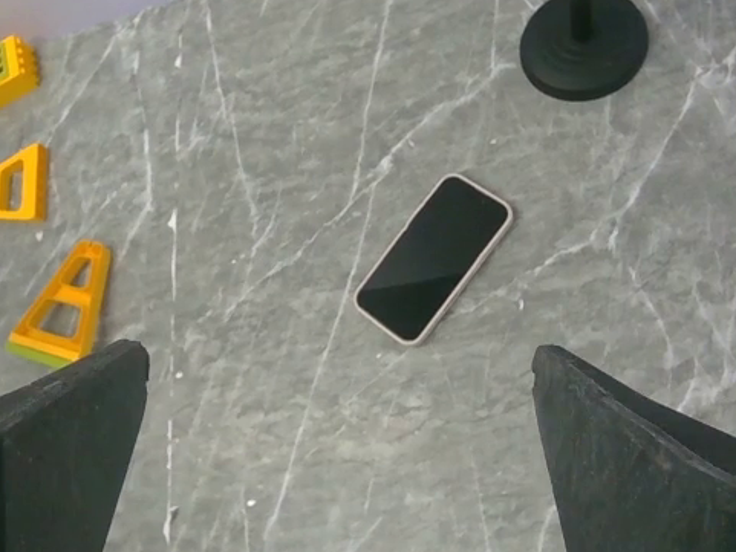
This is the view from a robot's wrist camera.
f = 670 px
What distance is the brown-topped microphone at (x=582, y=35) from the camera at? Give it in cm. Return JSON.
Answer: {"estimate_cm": 58.0}
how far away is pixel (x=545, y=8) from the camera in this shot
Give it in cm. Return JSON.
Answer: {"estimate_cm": 61.2}
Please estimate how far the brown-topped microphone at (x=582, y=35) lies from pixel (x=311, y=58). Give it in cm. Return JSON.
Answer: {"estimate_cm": 27.2}
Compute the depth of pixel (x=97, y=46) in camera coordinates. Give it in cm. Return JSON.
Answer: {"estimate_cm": 79.9}
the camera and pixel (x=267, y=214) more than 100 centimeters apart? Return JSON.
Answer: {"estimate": false}
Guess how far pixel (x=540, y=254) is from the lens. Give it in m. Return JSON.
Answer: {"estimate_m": 0.565}
